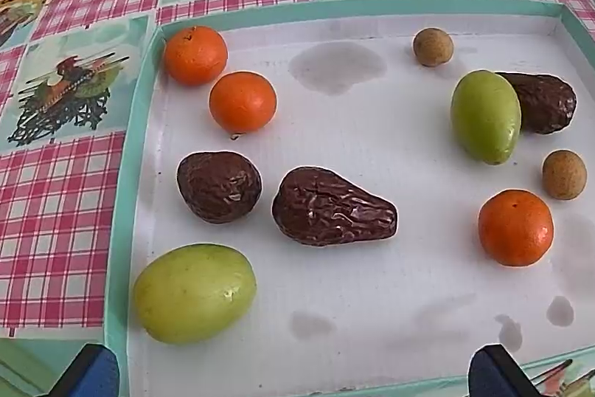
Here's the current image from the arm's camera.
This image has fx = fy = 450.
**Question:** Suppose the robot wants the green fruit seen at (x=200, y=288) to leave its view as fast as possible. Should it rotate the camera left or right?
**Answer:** Right

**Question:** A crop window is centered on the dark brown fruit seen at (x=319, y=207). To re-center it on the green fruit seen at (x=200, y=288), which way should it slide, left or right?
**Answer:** Left

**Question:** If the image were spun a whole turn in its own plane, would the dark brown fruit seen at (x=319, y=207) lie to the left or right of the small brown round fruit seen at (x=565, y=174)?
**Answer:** Left

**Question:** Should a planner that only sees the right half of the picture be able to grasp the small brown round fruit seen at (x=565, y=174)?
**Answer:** Yes

